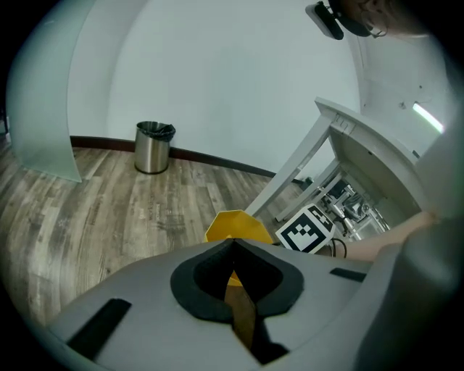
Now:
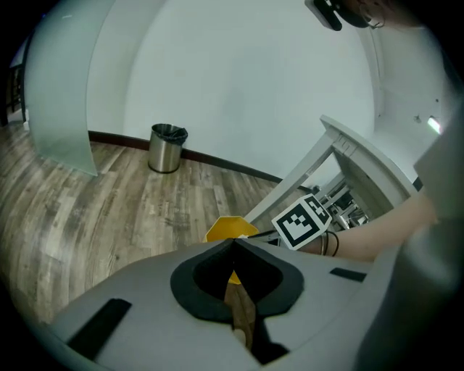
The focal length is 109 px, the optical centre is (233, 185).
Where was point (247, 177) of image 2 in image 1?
[240, 173]
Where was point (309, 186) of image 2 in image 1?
[301, 178]
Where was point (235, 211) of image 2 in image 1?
[232, 207]
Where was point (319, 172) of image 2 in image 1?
[312, 163]
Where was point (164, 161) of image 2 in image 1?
[152, 161]
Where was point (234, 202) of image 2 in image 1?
[230, 199]
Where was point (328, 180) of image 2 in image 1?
[320, 171]
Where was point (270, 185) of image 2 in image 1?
[263, 180]
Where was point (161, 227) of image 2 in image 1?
[153, 232]
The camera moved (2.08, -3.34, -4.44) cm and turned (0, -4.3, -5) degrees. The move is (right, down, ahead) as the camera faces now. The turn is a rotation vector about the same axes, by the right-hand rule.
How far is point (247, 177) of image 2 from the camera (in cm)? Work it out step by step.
Match in image 1: (240, 173)
Lens distortion: small
With the camera's turn undone = (240, 173) rotated by (0, 4.3, 5) degrees = (249, 174)
Parallax in y = 174 - 177 = -3 px, too small to triangulate
Estimated depth ≈ 136.0 cm
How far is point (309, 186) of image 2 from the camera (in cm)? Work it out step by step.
Match in image 1: (301, 178)
Lens distortion: too large to triangulate
Estimated depth ≈ 226.2 cm
